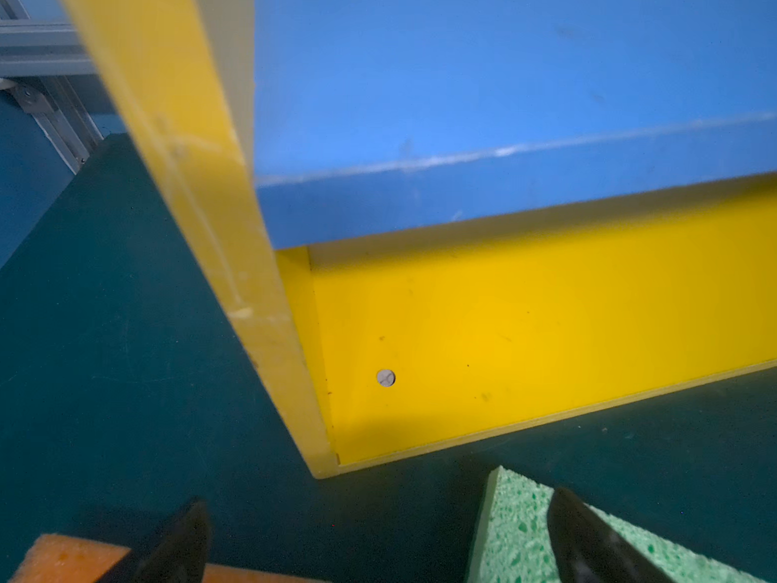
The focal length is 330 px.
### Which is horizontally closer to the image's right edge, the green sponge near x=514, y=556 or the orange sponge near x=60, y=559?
the green sponge

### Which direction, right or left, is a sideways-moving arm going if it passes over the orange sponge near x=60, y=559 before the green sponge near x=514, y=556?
right

